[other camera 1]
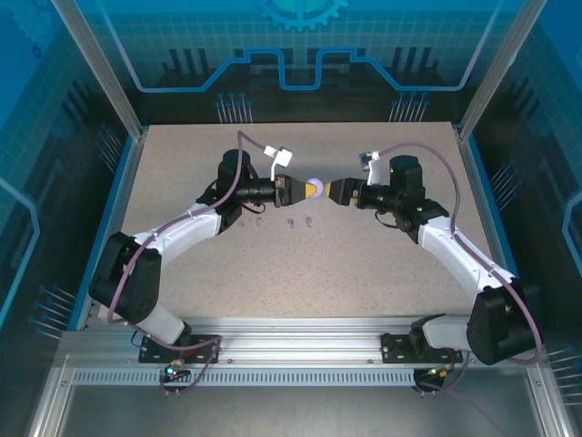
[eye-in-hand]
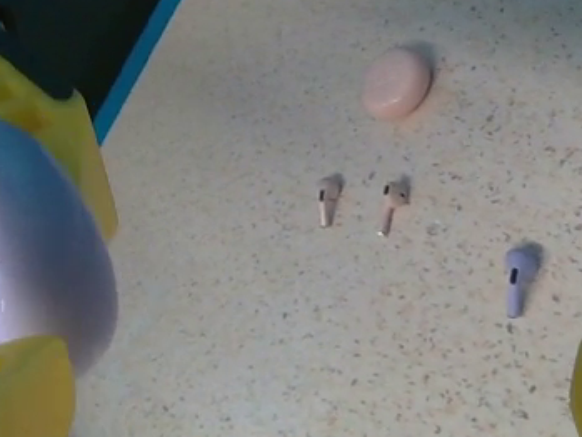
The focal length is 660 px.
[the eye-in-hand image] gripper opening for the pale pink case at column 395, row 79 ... 4.7 cm
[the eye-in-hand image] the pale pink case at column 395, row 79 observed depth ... 41.2 cm
